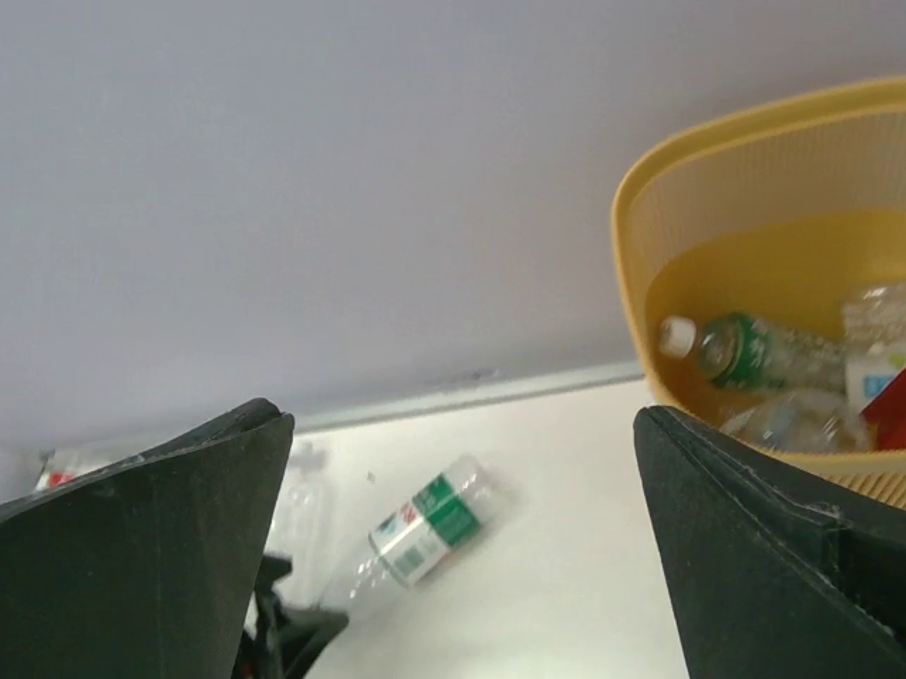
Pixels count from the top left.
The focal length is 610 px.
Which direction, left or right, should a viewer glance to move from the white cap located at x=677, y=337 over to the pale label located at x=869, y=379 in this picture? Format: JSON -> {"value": "right"}
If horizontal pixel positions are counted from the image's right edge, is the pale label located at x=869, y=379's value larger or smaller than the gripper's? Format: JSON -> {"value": "smaller"}
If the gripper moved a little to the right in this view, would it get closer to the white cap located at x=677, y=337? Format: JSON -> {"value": "yes"}
